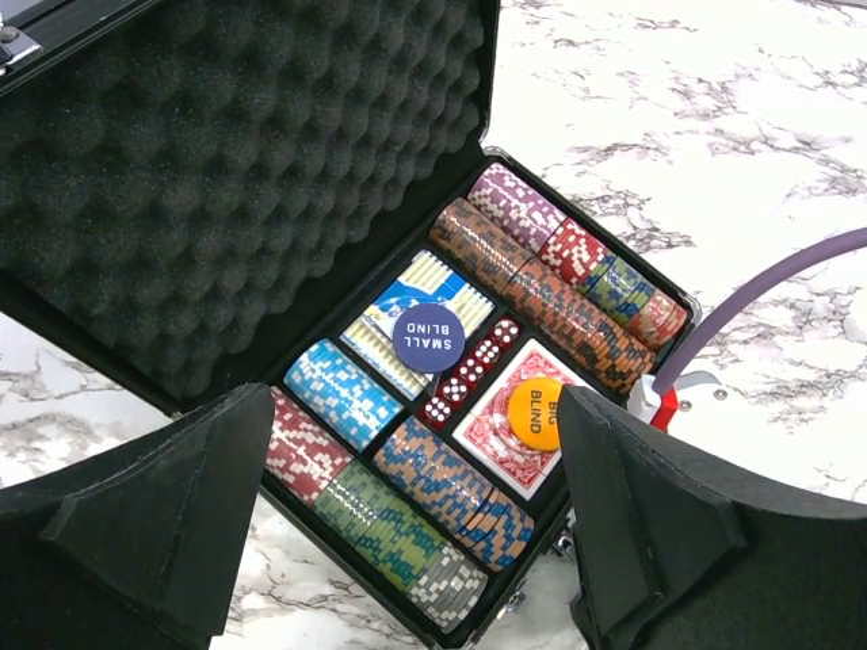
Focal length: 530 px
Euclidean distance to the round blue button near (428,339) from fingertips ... 20.0 cm
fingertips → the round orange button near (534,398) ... 21.4 cm
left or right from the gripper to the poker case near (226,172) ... Left
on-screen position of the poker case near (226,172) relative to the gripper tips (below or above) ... Above
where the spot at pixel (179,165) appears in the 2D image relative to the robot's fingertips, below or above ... Above
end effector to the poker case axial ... 13.0 cm
